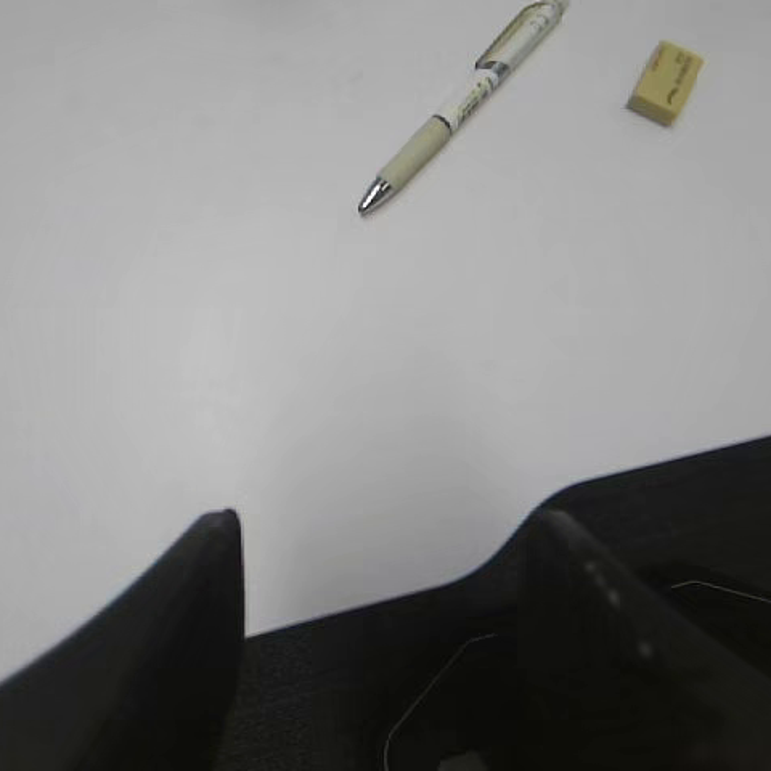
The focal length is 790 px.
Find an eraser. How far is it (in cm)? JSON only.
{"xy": [664, 87], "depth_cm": 34.6}
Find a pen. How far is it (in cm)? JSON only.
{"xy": [392, 175], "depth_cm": 33.2}
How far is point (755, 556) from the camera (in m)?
0.996
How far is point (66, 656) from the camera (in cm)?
7.9
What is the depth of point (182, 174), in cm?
33.9
